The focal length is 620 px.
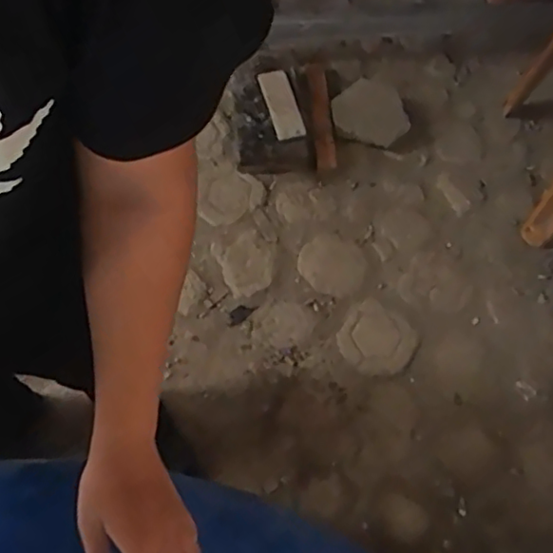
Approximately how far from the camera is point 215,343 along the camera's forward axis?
4.832 feet

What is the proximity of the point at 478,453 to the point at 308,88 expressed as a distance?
40.67 inches

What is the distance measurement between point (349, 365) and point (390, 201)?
438mm

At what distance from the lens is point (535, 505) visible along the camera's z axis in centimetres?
129.7

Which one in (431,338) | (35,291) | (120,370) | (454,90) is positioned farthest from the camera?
(454,90)

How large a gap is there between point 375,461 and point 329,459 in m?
0.101

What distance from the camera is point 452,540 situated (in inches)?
50.09

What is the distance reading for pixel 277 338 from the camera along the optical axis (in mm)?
1457

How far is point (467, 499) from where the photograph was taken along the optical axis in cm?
131.0

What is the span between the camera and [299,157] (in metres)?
1.514

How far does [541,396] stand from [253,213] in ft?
2.666

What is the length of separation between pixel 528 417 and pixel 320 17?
47.44 inches

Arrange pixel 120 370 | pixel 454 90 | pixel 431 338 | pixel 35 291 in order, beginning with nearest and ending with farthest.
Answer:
pixel 120 370, pixel 35 291, pixel 431 338, pixel 454 90

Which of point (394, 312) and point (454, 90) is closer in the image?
point (394, 312)

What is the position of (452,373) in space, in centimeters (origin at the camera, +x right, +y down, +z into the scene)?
(40.7, 22.5, 141.7)

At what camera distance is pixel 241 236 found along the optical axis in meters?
1.573

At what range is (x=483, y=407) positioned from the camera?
54.28 inches

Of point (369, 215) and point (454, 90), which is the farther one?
point (454, 90)

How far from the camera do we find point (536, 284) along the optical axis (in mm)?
1499

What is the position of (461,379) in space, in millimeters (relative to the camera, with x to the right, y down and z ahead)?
(424, 236, 1409)

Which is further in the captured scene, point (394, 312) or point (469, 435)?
point (394, 312)

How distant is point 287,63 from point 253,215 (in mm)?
433

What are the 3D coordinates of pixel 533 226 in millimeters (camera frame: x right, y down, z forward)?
(641, -124, 1529)
